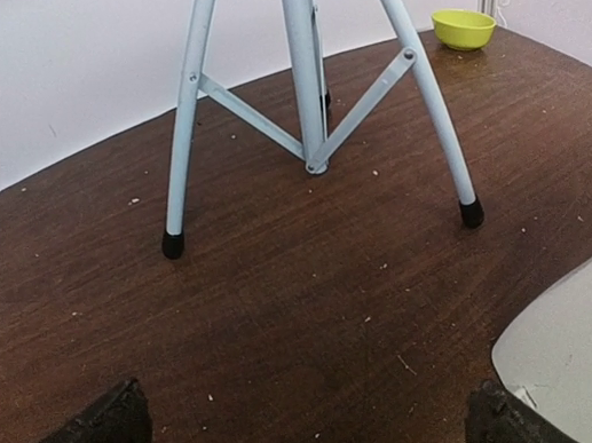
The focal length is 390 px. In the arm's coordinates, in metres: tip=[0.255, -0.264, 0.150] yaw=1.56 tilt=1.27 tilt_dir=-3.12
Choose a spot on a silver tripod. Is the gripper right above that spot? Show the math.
Silver tripod: pixel (315, 149)
Going straight down, the gripper lands: below the image
Gap right in the image ≈ -0.002 m
Gap up in the image ≈ 0.247 m
Image right, in the arm's axes = (cos(yaw), sin(yaw)) = (cos(1.56), sin(1.56)) = (0.011, 1.000)
Image up, in the arm's axes = (-sin(yaw), cos(yaw)) = (-1.000, 0.011)
Move = gap right × image right + gap up × image up = -0.002 × (0.011, 1.000) + 0.247 × (-1.000, 0.011) = (-0.247, 0.001) m
New position = tip + move = (0.255, -0.264) + (-0.247, 0.001) = (0.008, -0.263) m
Length of the move = √((-0.247)² + 0.001²) = 0.247 m
Lined up (within 0.02 m)? 0.247 ≥ 0.02, so no
